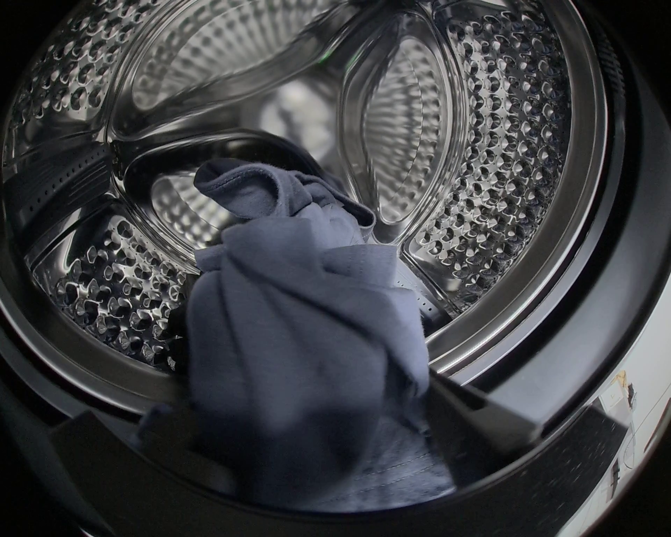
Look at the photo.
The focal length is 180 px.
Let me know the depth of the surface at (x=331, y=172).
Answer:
20.7 centimetres
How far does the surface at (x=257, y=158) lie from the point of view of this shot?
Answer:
17.3 centimetres
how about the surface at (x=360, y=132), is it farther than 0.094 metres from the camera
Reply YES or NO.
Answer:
YES
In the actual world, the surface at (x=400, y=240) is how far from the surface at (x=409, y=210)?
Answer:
5.8 centimetres
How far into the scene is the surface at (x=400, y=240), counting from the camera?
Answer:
32.2 centimetres
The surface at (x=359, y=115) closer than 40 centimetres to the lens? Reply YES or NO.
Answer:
YES
